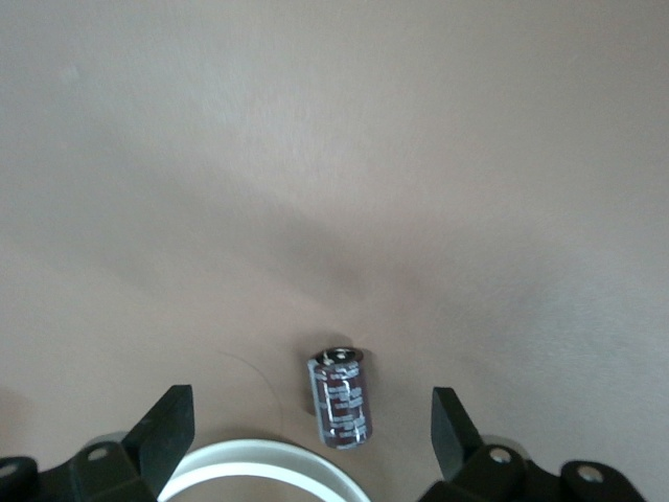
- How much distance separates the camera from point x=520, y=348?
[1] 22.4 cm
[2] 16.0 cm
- 1
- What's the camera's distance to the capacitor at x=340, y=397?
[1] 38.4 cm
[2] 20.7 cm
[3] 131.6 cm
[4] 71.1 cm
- 2
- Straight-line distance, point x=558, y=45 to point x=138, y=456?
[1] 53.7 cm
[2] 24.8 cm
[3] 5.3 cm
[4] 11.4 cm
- 2
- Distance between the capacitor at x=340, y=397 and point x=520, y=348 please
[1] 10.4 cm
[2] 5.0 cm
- 1
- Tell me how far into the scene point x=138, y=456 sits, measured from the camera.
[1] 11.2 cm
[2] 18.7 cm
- 1
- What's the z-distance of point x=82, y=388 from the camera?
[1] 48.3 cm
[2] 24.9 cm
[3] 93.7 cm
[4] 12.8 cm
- 2
